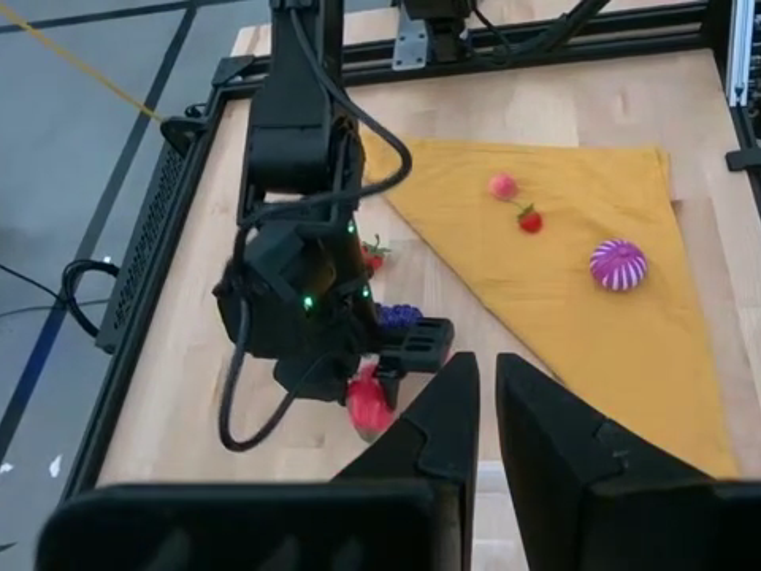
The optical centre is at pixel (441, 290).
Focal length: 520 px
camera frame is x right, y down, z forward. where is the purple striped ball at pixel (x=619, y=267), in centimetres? (18.0, -2.2, 51.8)
